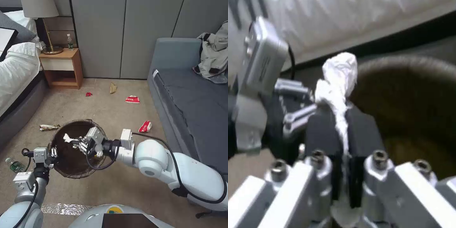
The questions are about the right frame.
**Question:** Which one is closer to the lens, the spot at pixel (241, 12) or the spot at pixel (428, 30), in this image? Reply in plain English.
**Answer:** Depth-wise, of the spot at pixel (241, 12) and the spot at pixel (428, 30), the nearer is the spot at pixel (241, 12).

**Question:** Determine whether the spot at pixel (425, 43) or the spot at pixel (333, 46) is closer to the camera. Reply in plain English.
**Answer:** Weighing the spot at pixel (425, 43) against the spot at pixel (333, 46) for camera distance, the nearer is the spot at pixel (333, 46).

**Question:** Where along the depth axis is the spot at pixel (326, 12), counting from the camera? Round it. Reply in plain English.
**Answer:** Judging by eye, the spot at pixel (326, 12) is 76 cm from the camera.

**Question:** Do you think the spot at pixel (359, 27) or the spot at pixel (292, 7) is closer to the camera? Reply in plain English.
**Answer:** Comparing the spot at pixel (359, 27) with the spot at pixel (292, 7), the nearer to the camera is the spot at pixel (292, 7).

